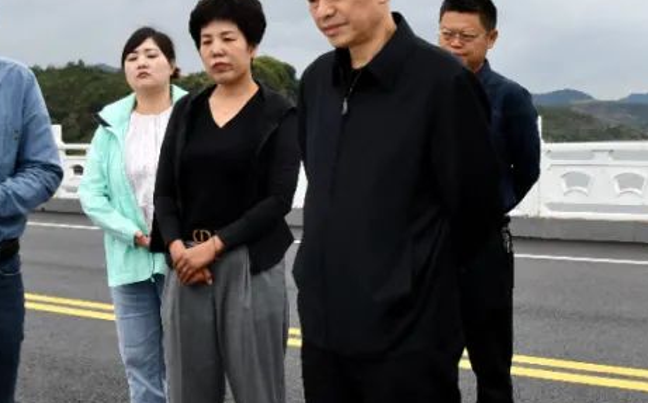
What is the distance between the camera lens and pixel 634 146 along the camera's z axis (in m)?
13.3

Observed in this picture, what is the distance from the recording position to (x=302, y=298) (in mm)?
3116

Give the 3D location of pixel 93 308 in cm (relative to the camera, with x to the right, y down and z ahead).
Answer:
(-186, 87, 941)

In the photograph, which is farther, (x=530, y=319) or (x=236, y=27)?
(x=530, y=319)

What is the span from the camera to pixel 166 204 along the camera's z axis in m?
4.14

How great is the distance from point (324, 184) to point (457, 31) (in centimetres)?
156

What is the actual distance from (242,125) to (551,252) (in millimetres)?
8536

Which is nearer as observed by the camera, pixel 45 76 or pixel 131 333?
pixel 131 333

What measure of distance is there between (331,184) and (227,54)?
45.9 inches

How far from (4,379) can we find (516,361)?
3786 mm

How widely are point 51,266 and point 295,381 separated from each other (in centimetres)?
621

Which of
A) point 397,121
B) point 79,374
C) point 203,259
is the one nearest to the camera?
point 397,121

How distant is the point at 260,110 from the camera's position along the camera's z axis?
4043 mm

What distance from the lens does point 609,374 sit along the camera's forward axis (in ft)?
20.9

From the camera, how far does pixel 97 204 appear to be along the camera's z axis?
4.70 metres

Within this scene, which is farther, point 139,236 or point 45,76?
point 45,76

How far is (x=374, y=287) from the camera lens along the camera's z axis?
9.52ft

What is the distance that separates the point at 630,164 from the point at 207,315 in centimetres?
1000

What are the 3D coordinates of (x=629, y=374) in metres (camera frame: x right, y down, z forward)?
(1.79, 1.02, 6.33)

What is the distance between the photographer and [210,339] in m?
4.09

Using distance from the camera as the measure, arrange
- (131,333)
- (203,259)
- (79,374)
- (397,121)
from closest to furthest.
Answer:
(397,121), (203,259), (131,333), (79,374)

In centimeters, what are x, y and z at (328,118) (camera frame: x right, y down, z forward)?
(1, -23, 313)

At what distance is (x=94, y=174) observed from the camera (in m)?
4.80
